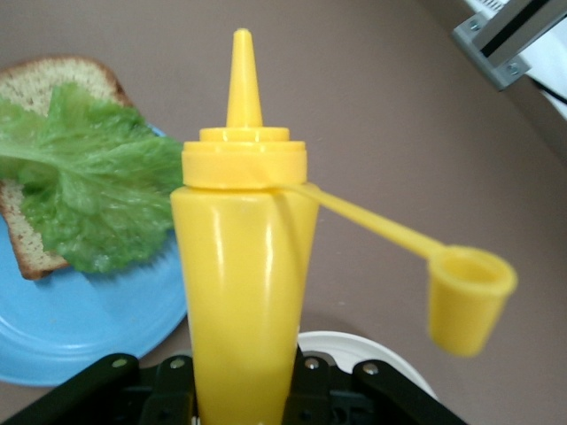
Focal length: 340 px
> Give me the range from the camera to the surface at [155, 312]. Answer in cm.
25.5 centimeters.
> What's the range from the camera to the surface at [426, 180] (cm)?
32.6 centimeters.
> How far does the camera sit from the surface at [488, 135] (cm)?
34.6 centimeters.
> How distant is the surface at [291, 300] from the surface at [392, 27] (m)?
0.357 meters.
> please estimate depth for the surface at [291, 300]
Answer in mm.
105 millimeters.
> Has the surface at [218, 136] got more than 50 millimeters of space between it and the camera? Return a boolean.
True
